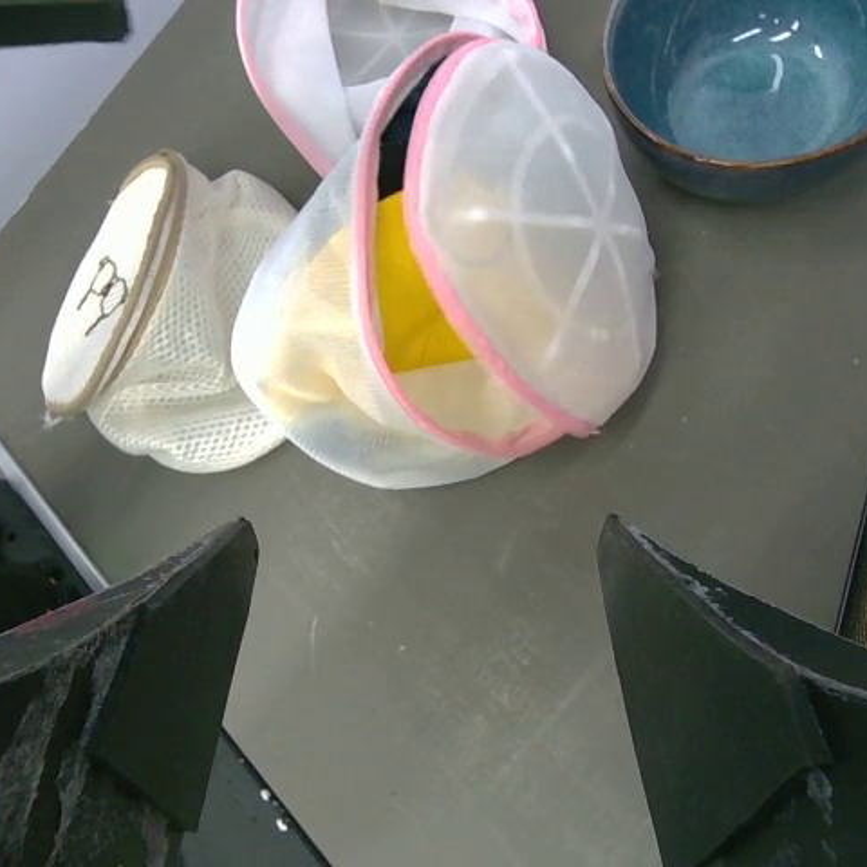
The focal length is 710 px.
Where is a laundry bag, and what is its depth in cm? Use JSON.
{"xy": [141, 335], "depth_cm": 36.5}
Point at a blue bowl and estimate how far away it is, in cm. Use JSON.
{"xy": [746, 98], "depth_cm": 36.0}
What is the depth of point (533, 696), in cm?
33.7
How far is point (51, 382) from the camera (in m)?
0.415
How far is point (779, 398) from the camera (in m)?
0.332
